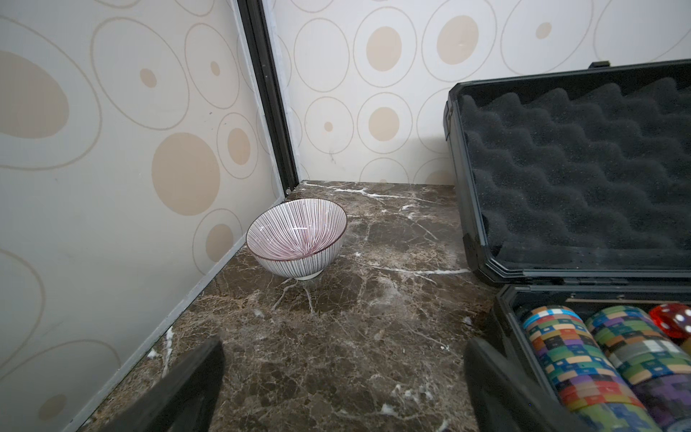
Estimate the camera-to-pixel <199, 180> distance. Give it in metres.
0.351
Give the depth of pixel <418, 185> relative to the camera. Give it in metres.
0.450
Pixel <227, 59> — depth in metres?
0.387
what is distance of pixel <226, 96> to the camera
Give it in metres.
0.390
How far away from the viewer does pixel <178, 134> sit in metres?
0.315
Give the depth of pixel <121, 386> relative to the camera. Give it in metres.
0.209
